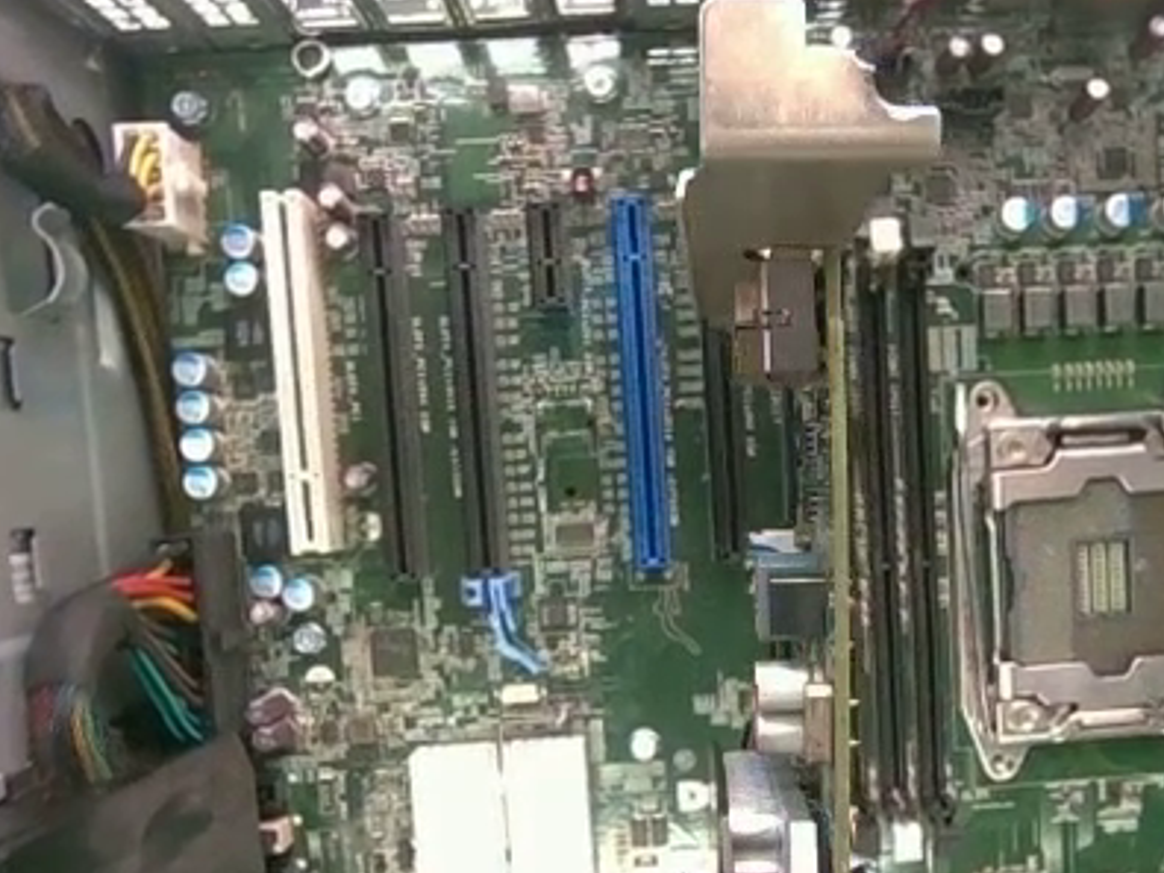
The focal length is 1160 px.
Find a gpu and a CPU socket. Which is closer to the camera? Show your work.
Gpu: pixel (795, 862), depth ~ 13.9 cm
CPU socket: pixel (1094, 586), depth ~ 29.8 cm
Depths: 13.9 < 29.8
Closer to the camera: gpu
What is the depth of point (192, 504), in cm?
28.4
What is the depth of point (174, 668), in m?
0.259
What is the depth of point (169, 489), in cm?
28.5
